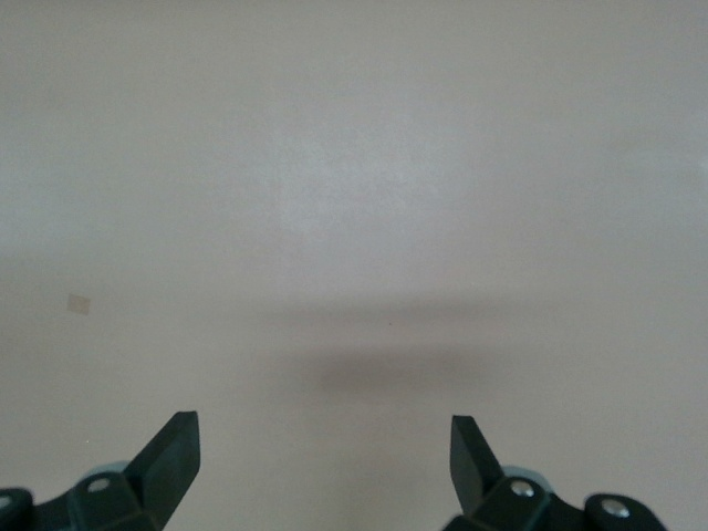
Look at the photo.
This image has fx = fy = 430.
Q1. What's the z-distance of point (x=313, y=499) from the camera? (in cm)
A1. 59 centimeters

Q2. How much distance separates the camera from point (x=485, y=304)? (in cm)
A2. 56 centimeters

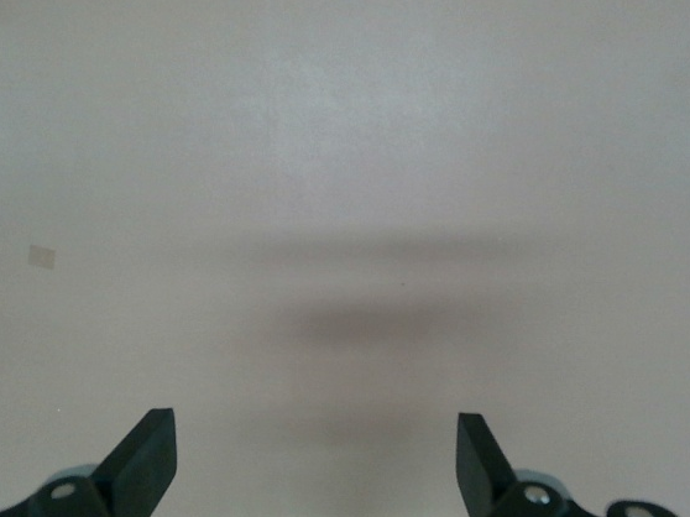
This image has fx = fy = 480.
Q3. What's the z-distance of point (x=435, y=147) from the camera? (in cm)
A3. 52 centimeters

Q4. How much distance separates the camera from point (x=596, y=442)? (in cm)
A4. 58 centimeters

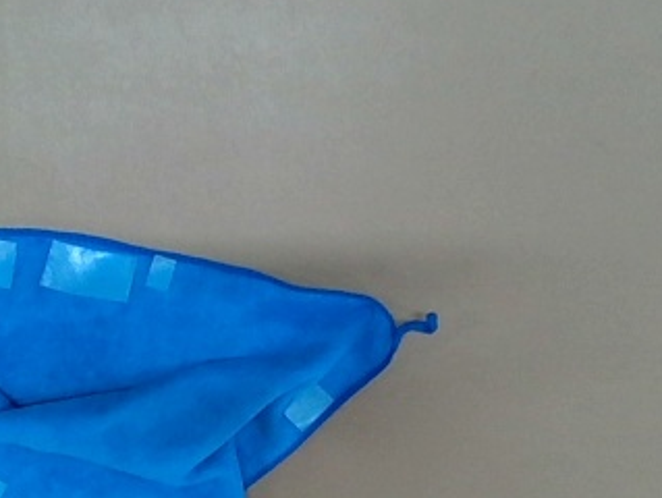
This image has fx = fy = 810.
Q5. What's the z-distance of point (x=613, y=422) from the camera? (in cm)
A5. 56 centimeters

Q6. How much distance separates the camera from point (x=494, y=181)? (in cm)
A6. 53 centimeters

